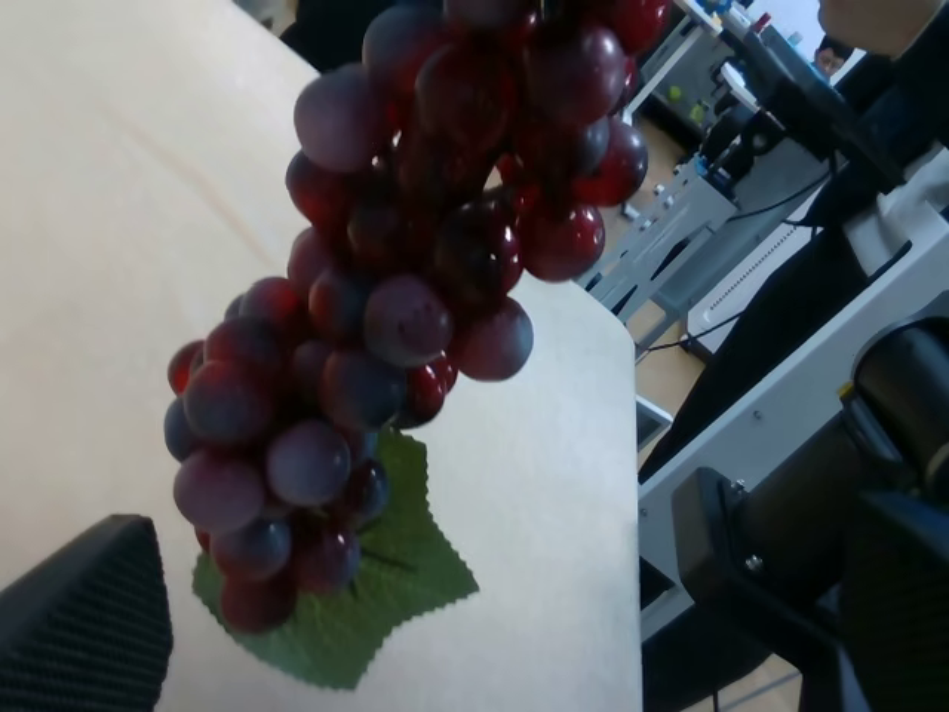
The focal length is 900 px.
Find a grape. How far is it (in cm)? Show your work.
Pixel: (402, 328)
Edges: (372, 292), (437, 357)
Span in the image = sqrt((437 - 372)^2 + (357 - 292)^2) = 92 px
Physical span: about 1.7 cm
Distance = focal length * physical span / span in the image = 900 * 1.7 / 92 = 16.6 cm
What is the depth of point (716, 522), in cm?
52.2
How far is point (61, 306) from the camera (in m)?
0.362
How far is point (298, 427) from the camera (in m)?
0.180
